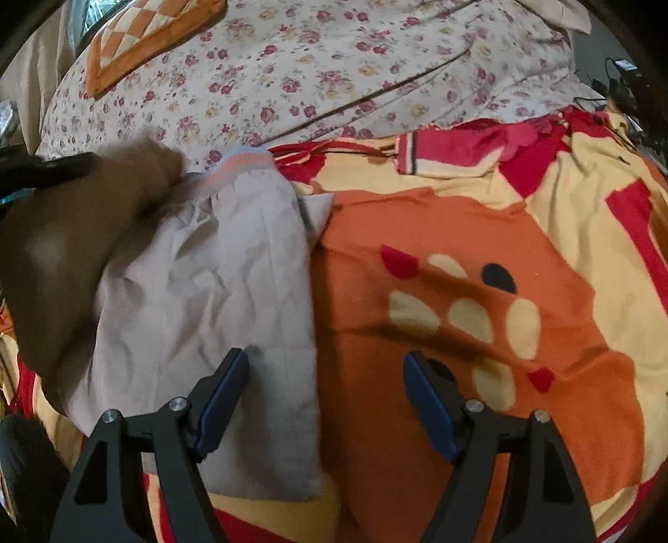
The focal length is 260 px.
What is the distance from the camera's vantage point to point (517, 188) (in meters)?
0.200

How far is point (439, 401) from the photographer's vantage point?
7.6 centimetres

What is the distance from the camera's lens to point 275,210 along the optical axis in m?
0.174

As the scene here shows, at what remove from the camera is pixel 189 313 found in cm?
12.9

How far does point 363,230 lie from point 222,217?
11.3 centimetres

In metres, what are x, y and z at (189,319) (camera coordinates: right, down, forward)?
(-0.073, 0.019, 0.127)

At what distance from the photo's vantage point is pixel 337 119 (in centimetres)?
32.9

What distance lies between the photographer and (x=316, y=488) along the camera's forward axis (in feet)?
0.271

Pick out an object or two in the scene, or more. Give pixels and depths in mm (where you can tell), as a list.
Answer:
- pink-and-blue striped waistband [246, 163]: 226 mm
- orange checked cushion [146, 37]
- pale grey garment [217, 292]: 138 mm

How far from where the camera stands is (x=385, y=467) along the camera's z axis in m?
0.102

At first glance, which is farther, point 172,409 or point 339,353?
point 339,353

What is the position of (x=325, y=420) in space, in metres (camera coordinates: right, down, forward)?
(0.001, 0.071, 0.121)

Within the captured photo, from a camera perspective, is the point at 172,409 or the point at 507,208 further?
the point at 507,208

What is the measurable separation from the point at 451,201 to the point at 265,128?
0.983ft

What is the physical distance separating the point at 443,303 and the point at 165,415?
0.154 m

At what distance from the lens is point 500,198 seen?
212mm

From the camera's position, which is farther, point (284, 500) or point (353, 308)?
point (353, 308)

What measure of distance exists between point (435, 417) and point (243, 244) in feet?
0.471
